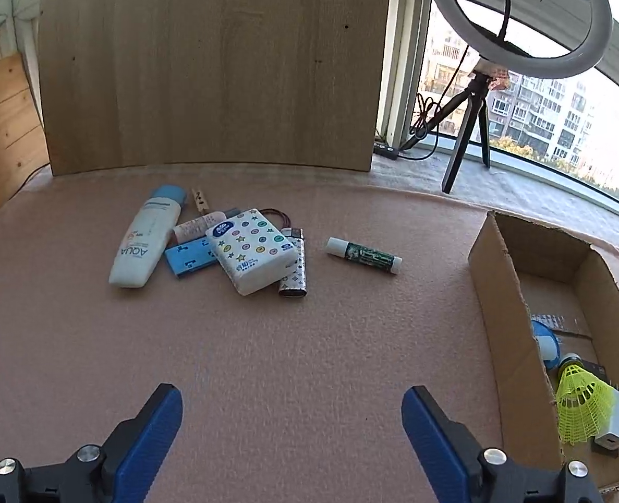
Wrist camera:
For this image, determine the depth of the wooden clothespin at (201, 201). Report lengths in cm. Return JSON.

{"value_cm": 34.5}

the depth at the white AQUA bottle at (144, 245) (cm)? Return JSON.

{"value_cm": 26.7}

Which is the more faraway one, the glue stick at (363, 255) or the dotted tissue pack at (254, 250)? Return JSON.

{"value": "glue stick"}

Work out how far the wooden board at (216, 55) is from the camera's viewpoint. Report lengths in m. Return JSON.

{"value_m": 0.364}

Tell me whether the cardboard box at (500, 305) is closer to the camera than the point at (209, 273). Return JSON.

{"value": true}

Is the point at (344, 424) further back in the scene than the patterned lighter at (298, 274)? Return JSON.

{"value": false}

